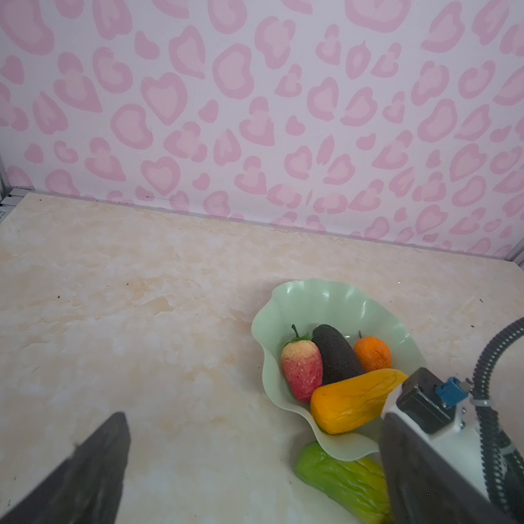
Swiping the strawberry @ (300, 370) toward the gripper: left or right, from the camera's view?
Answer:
Left.
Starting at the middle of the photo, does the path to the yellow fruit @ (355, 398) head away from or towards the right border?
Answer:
Towards.
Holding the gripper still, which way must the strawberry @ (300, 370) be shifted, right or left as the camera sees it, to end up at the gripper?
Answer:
Left.
